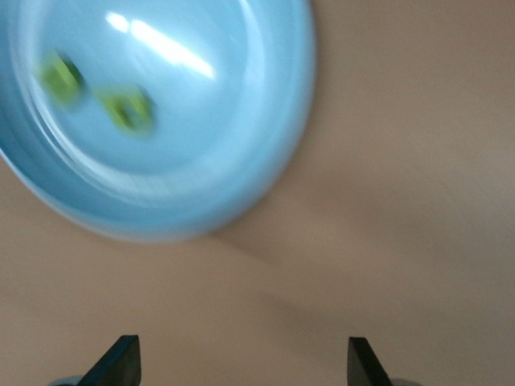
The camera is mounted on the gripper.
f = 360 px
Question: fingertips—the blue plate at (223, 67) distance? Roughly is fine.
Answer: 6 inches.

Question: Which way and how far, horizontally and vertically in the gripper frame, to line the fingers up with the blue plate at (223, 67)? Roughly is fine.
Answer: Left by 1 inch and up by 6 inches.

